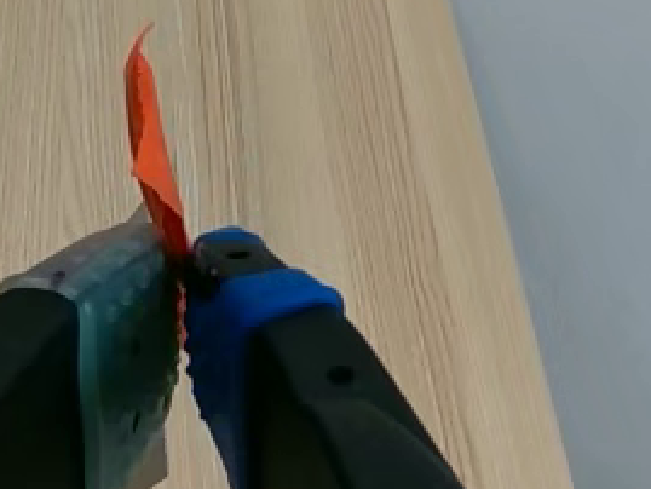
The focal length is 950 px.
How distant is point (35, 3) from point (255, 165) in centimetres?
14.8

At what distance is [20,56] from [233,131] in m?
0.12

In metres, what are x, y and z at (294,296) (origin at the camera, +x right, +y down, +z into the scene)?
(-0.004, 0.006, 0.106)

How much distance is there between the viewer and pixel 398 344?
0.54 metres

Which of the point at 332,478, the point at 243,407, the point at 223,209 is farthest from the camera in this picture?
the point at 223,209

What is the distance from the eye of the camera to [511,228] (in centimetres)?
90.8

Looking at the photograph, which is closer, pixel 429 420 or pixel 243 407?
pixel 243 407

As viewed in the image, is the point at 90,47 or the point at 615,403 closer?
the point at 90,47

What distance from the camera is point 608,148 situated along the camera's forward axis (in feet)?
2.70

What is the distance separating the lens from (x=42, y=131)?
46.3cm

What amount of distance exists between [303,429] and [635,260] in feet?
2.76

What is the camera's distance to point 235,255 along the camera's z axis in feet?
0.38

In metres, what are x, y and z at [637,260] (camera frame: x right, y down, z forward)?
(0.282, 0.014, 0.876)

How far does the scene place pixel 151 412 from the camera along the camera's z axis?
0.410 feet

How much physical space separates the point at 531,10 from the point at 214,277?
718 millimetres

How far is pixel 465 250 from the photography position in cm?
60.9

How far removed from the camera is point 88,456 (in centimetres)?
10.6

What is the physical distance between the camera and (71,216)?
1.477 feet

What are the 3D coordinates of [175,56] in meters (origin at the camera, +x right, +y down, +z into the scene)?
(-0.087, -0.108, 0.542)

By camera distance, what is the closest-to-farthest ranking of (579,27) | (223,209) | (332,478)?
(332,478)
(223,209)
(579,27)

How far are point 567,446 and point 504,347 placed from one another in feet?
1.66

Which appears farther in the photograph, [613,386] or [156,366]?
[613,386]

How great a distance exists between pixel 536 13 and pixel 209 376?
0.72m
